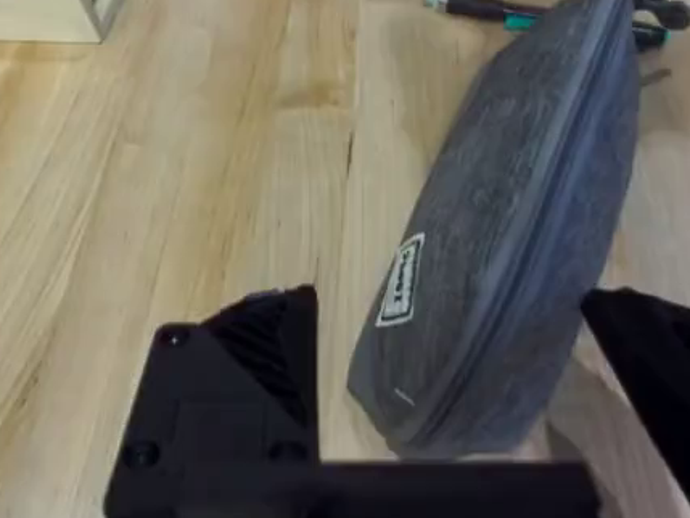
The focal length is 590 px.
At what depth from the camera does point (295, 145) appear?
0.326m

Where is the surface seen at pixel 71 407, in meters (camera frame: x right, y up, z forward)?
(-0.122, -0.066, 0.257)

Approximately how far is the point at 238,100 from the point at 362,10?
106 millimetres

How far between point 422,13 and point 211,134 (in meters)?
0.157

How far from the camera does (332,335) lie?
0.269 m

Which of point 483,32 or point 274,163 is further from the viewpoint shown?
point 483,32

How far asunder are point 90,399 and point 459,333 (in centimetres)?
17.1

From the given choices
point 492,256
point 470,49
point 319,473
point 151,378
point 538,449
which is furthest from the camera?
point 470,49

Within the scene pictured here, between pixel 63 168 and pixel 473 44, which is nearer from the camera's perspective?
pixel 63 168

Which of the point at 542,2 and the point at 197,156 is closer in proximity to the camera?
the point at 197,156

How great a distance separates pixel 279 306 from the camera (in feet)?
0.510

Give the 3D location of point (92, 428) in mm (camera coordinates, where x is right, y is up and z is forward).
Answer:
(-111, -74, 252)

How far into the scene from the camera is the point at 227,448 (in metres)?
0.108

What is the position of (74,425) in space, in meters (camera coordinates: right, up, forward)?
(-0.119, -0.073, 0.253)

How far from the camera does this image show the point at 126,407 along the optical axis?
0.256m

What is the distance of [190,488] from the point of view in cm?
9.9

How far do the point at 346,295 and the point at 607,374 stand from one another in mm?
118

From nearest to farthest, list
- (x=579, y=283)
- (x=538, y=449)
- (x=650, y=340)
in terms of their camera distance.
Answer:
(x=650, y=340) < (x=579, y=283) < (x=538, y=449)

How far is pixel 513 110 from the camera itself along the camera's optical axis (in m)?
0.221

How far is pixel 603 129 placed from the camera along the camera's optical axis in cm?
20.8

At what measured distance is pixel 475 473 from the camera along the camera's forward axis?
95 mm

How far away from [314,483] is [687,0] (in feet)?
1.310

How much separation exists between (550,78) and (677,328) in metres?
0.106
